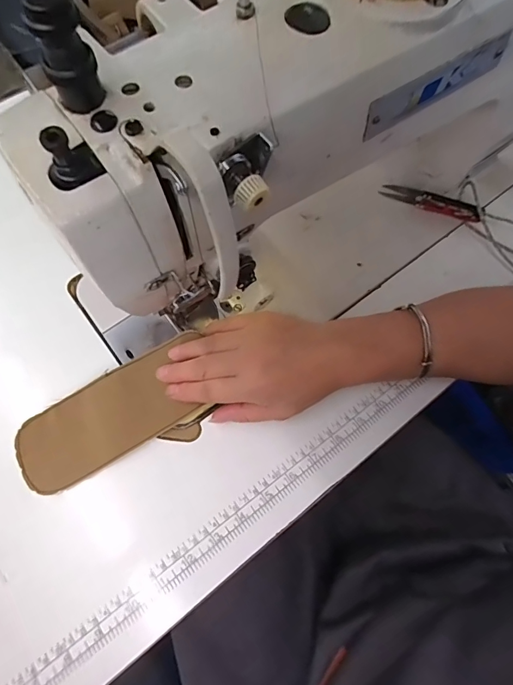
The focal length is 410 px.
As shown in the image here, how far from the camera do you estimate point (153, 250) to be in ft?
0.661

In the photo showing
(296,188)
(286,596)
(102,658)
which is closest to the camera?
(296,188)

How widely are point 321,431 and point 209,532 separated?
123mm

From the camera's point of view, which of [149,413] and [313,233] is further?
[313,233]

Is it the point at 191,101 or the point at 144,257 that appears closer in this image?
the point at 191,101

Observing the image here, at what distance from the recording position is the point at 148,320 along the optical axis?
1.252 feet

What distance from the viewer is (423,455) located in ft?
1.645

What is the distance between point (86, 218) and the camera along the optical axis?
17.0 centimetres

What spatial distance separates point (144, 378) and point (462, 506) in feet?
1.291

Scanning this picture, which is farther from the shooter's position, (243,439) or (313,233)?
(313,233)

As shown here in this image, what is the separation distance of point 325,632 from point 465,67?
462 mm

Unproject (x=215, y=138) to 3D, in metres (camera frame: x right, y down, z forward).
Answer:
(-0.017, -0.086, 0.173)

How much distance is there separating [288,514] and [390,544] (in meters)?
0.198

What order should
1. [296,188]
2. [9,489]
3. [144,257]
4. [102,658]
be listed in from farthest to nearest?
[9,489] → [102,658] → [296,188] → [144,257]

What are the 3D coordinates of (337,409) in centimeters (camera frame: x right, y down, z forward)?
(7.2, 5.9, 36.1)

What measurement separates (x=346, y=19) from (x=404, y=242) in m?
0.246

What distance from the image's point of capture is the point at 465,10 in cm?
20.6

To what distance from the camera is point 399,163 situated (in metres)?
0.402

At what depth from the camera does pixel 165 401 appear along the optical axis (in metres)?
0.356

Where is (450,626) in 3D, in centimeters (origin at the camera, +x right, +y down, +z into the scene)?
(14.5, 21.2, 30.6)

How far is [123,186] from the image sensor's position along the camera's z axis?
0.558 ft

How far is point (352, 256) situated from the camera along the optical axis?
0.412 meters

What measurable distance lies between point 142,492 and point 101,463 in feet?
0.143
